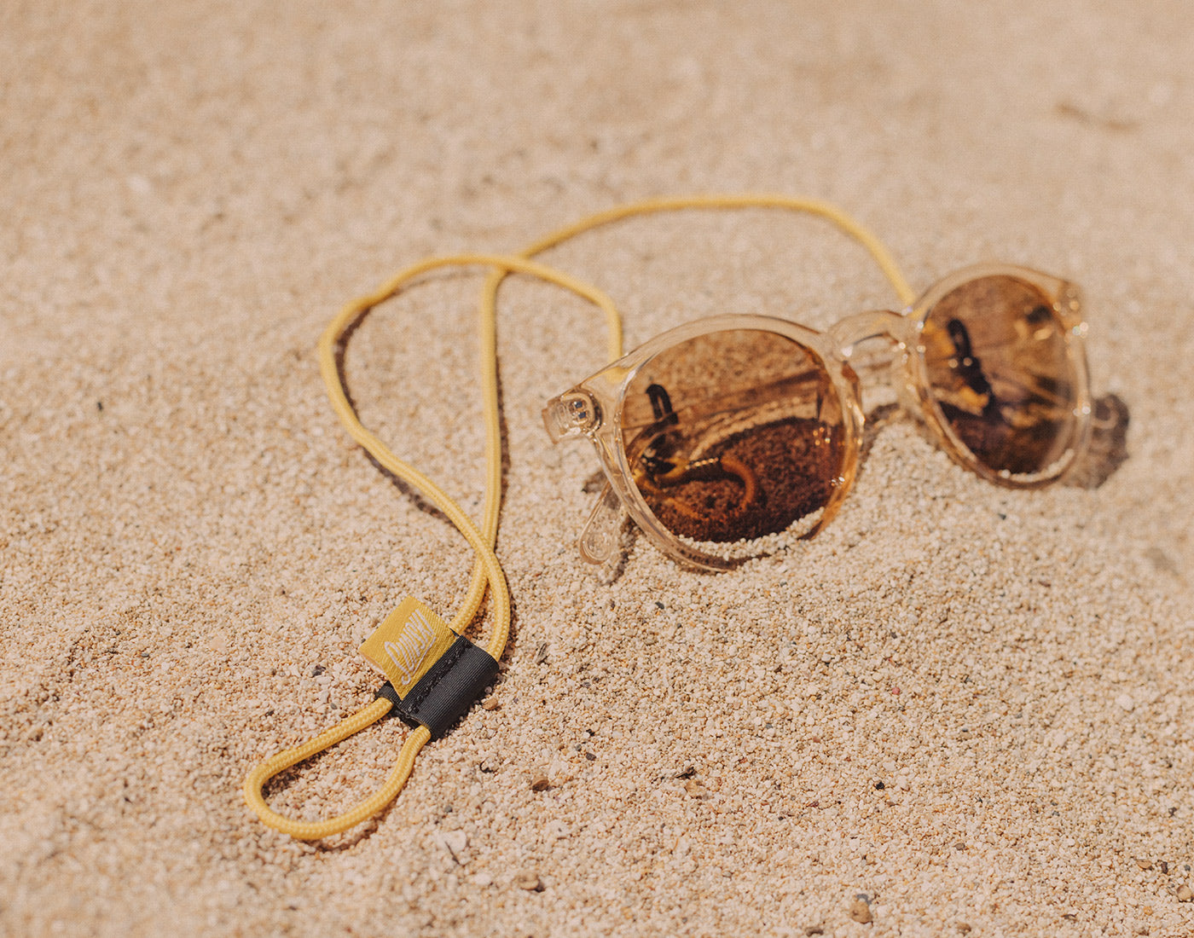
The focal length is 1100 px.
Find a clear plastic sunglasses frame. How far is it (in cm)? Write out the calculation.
Location: (844, 383)
Endpoints: (553, 441), (1083, 345)
Size in the image = sqrt((1083 - 553)^2 + (441 - 345)^2) = 539 px
Real size ≈ 13.3 cm
Depth = focal length * real size / size in the image = 1100 * 13.3 / 539 = 27.1 cm
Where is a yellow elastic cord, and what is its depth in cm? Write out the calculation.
Location: (492, 453)
Endpoints: (258, 815), (664, 199)
Size in the image = sqrt((664 - 258)^2 + (815 - 199)^2) = 738 px
Real size ≈ 17.2 cm
Depth = focal length * real size / size in the image = 1100 * 17.2 / 738 = 25.6 cm
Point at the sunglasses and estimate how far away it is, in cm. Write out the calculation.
Location: (802, 418)
Endpoints: (553, 437), (1083, 351)
Size in the image = sqrt((1083 - 553)^2 + (437 - 351)^2) = 537 px
Real size ≈ 13.1 cm
Depth = focal length * real size / size in the image = 1100 * 13.1 / 537 = 26.8 cm
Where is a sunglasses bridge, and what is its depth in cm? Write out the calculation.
Location: (874, 345)
Endpoints: (826, 333), (905, 352)
Size in the image = sqrt((905 - 826)^2 + (352 - 333)^2) = 81 px
Real size ≈ 2.1 cm
Depth = focal length * real size / size in the image = 1100 * 2.1 / 81 = 28.5 cm
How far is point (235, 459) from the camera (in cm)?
26.6
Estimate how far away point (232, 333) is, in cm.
28.6
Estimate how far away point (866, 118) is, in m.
0.359
